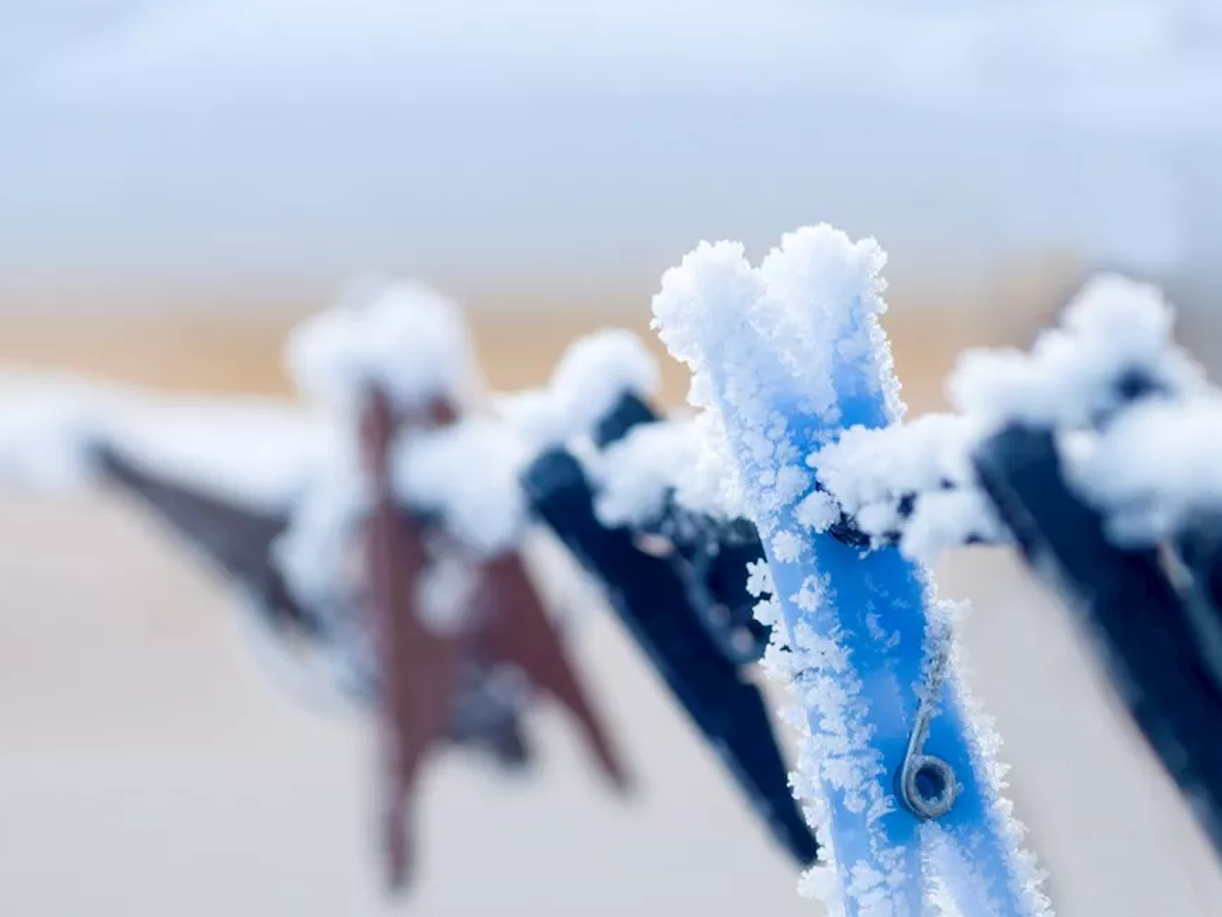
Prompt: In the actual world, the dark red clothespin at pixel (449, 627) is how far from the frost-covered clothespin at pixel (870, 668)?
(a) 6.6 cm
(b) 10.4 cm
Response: (b)

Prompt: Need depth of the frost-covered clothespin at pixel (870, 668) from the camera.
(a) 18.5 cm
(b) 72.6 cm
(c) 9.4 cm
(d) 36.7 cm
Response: (a)

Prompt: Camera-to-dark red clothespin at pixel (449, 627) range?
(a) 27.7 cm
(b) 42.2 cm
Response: (a)

